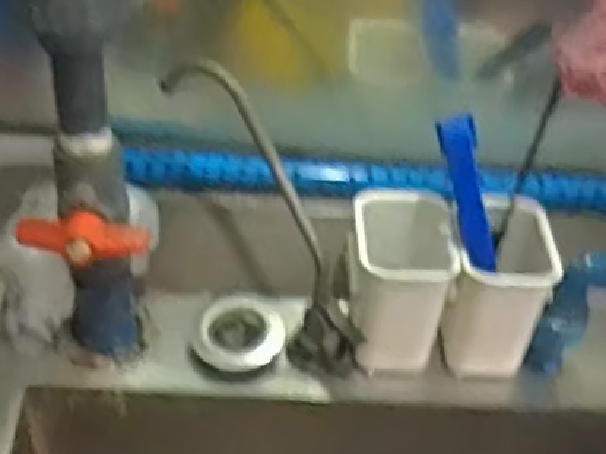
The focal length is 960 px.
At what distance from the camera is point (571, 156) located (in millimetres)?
864

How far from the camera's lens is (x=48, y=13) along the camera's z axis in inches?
22.37

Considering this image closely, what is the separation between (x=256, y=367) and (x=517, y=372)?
200 millimetres

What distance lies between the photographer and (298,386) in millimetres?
730

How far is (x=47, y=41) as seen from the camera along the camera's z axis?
580 millimetres

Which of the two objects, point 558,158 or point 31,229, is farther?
point 558,158

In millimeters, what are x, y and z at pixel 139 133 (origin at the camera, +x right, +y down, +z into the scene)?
(-132, -75, 780)

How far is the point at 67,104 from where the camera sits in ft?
2.031

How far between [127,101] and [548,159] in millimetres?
376

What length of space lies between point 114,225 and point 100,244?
2.1 cm

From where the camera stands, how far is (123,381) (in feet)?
2.309

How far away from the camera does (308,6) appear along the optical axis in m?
1.185

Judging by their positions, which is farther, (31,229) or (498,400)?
(498,400)

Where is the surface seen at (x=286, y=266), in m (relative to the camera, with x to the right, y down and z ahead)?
(-0.013, 0.031, 0.747)

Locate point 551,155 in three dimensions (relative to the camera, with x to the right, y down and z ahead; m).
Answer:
(0.224, -0.065, 0.863)

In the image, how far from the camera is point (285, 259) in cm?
74.5

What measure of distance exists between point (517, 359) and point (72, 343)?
33.4cm

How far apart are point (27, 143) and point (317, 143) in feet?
0.785

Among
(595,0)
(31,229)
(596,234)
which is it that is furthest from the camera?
(596,234)

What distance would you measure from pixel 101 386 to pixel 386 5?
26.14 inches

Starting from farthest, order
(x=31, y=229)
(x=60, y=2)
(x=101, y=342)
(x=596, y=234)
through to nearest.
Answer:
1. (x=596, y=234)
2. (x=101, y=342)
3. (x=31, y=229)
4. (x=60, y=2)

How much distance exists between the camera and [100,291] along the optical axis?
68.7cm

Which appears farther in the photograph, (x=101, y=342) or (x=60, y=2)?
(x=101, y=342)
